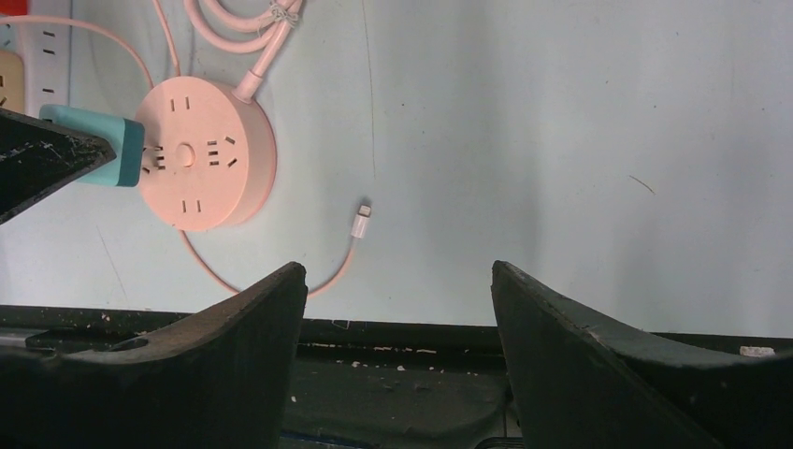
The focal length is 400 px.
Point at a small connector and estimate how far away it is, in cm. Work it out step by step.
Location: (365, 210)
Opposite edges: (356, 238), (366, 205)
Size in the image = sqrt((366 - 356)^2 + (238 - 205)^2) = 34 px
Actual size: about 2.2 cm
Distance from the camera = focal length * actual size / size in the image = 400 * 2.2 / 34 = 25.9 cm
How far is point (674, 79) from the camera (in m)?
0.195
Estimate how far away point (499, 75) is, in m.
0.220
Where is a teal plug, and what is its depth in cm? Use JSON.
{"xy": [114, 128], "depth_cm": 22.9}
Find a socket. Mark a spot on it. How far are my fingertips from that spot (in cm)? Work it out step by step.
Where the fingertips would meet: pixel (398, 272), depth: about 14.9 cm
Socket: pixel (208, 170), depth: about 25.6 cm
Forward = object depth - fingertip depth = 25.6 - 14.9 = 10.7 cm
Right of the fingertips: about -12.2 cm
Down from the fingertips: about -5.3 cm
Distance = sqrt(forward^2 + right^2 + down^2) = sqrt(10.7^2 + (-12.2)^2 + (-5.3)^2) = 17.1 cm
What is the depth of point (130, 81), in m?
0.305
